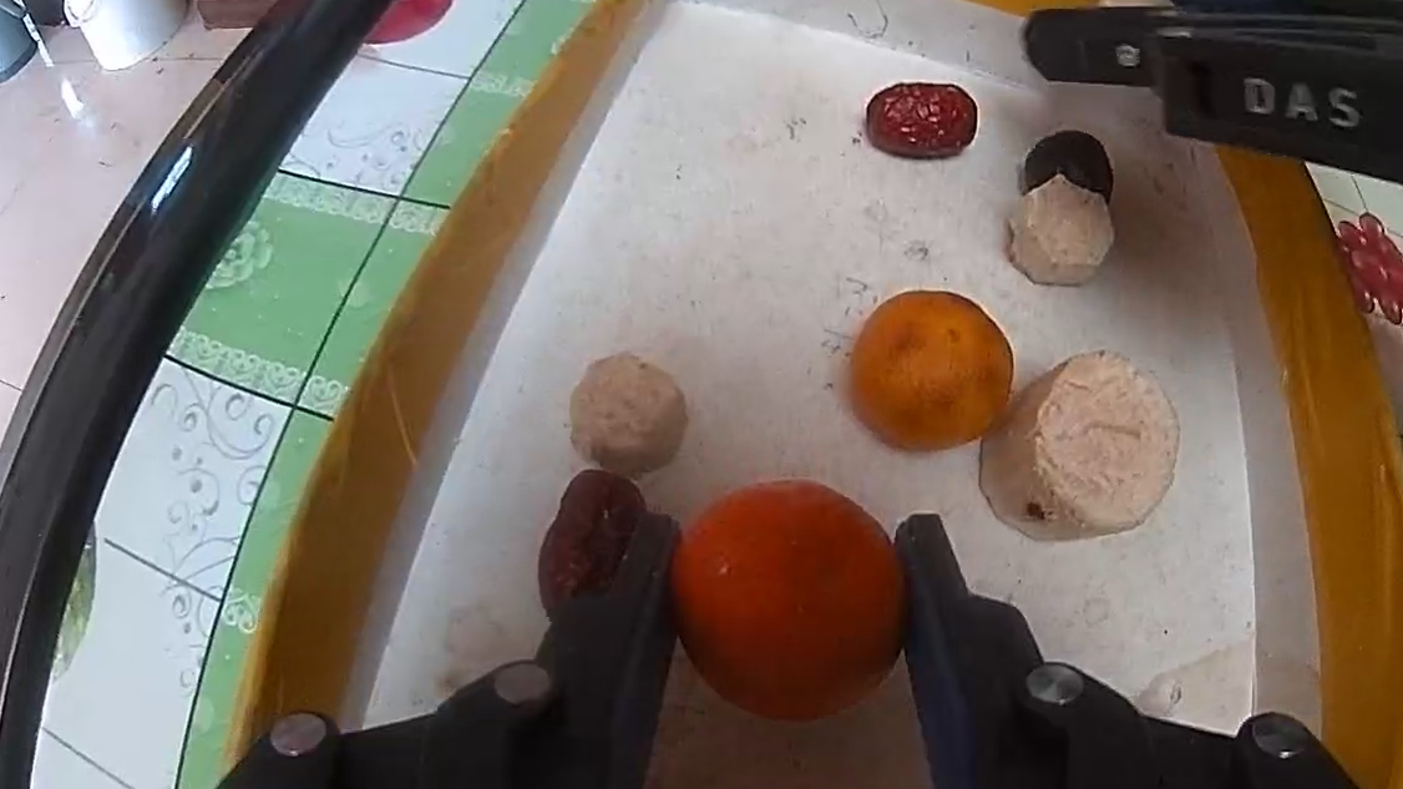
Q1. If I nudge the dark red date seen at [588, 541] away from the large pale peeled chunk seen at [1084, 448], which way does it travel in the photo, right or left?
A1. Left

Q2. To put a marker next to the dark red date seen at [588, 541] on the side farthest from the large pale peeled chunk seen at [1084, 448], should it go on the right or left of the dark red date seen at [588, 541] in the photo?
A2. Left

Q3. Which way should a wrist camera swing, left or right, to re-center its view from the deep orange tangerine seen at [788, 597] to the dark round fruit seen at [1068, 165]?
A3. Right

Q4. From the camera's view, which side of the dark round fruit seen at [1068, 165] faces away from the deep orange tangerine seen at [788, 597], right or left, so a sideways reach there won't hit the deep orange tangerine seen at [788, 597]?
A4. Right

